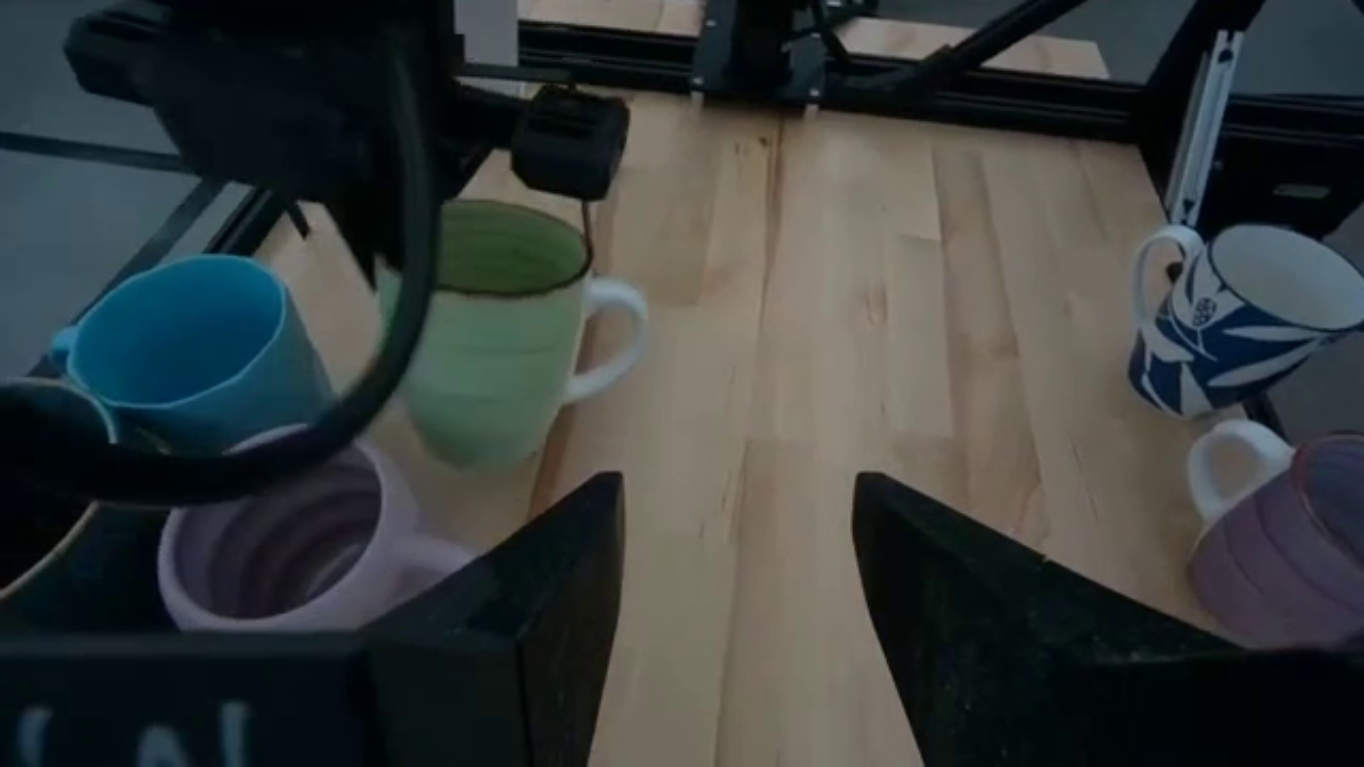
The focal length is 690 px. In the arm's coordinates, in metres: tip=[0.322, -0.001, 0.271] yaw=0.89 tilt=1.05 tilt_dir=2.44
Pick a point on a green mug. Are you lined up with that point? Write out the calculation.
Green mug: pixel (491, 384)
Where the gripper would land if it went straight down: below the image
Gap right in the image ~ -0.091 m
Gap up in the image ~ 0.136 m
Image right, in the arm's axes = (cos(yaw), sin(yaw)) = (cos(0.89), sin(0.89)) = (0.629, 0.777)
Image up, in the arm's axes = (-sin(yaw), cos(yaw)) = (-0.777, 0.629)
Move = gap right * image right + gap up * image up = -0.091 * (0.629, 0.777) + 0.136 * (-0.777, 0.629) = (-0.163, 0.015) m
Goal = tip + move = (0.322, -0.001) + (-0.163, 0.015) = (0.159, 0.014) m
Length of the move = sqrt((-0.163)**2 + 0.015**2) = 0.164 m
Lined up (within 0.02 m)? 0.164 >= 0.02, so no
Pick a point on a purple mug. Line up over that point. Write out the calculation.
Purple mug: pixel (1275, 565)
Where the gripper would land if it went straight down: below the image
Gap right in the image ~ 0.280 m
Gap up in the image ~ 0.091 m
Image right, in the arm's axes = (cos(yaw), sin(yaw)) = (cos(0.89), sin(0.89)) = (0.629, 0.777)
Image up, in the arm's axes = (-sin(yaw), cos(yaw)) = (-0.777, 0.629)
Move = gap right * image right + gap up * image up = 0.280 * (0.629, 0.777) + 0.091 * (-0.777, 0.629) = (0.105, 0.275) m
Goal = tip + move = (0.322, -0.001) + (0.105, 0.275) = (0.427, 0.274) m
Length of the move = sqrt(0.105**2 + 0.275**2) = 0.294 m
Lined up already (within 0.02 m)? 0.294 >= 0.02, so no
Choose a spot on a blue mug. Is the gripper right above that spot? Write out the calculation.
Blue mug: pixel (1262, 301)
Where the gripper would land if it went straight down: below the image
Gap right in the image ~ 0.317 m
Gap up in the image ~ 0.228 m
Image right, in the arm's axes = (cos(yaw), sin(yaw)) = (cos(0.89), sin(0.89)) = (0.629, 0.777)
Image up, in the arm's axes = (-sin(yaw), cos(yaw)) = (-0.777, 0.629)
Move = gap right * image right + gap up * image up = 0.317 * (0.629, 0.777) + 0.228 * (-0.777, 0.629) = (0.022, 0.390) m
Goal = tip + move = (0.322, -0.001) + (0.022, 0.390) = (0.344, 0.389) m
Length of the move = sqrt(0.022**2 + 0.390**2) = 0.391 m
Lined up (within 0.02 m)? 0.391 >= 0.02, so no
